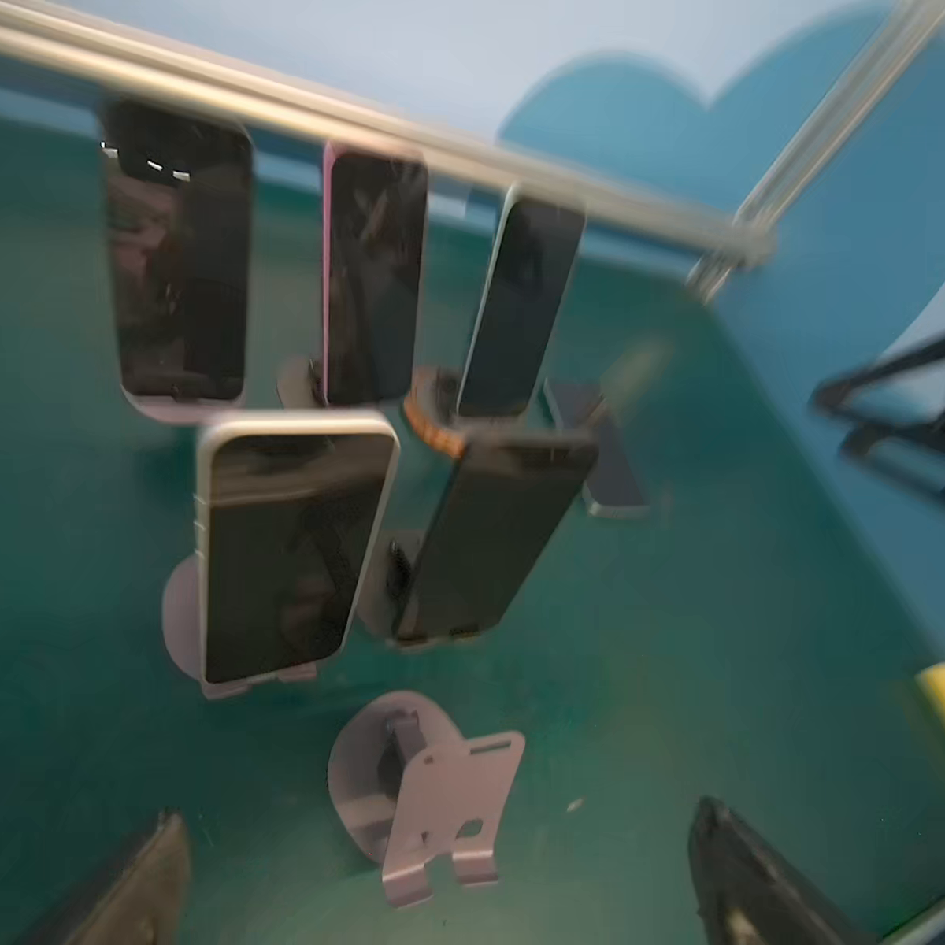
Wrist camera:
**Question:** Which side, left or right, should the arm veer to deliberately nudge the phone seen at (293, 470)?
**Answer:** left

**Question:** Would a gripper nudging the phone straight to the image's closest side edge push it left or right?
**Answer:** left

